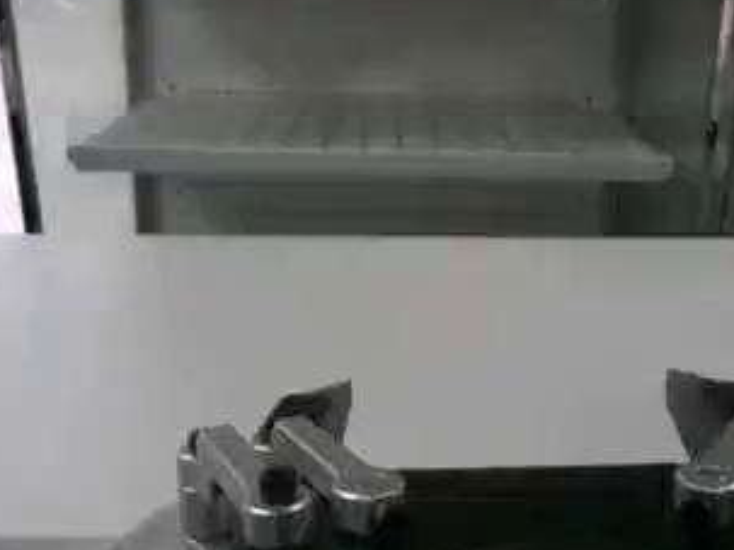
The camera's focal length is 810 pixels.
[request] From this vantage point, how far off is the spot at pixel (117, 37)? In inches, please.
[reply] 68.7 in.
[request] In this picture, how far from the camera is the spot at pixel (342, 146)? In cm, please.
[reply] 124.1 cm.
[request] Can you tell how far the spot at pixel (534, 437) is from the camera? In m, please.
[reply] 0.420 m.
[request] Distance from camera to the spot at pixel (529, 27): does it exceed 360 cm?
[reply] No.
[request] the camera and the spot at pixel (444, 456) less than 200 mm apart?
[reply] No.
